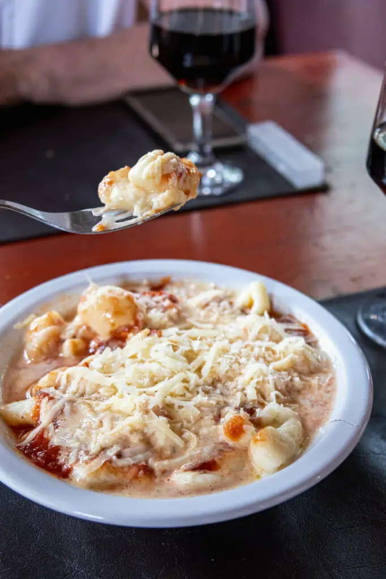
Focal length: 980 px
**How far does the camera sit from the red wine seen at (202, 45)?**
Approximately 26.6 inches.

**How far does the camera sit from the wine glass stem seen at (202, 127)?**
Approximately 29.0 inches.

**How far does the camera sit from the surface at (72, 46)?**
Approximately 34.2 inches.

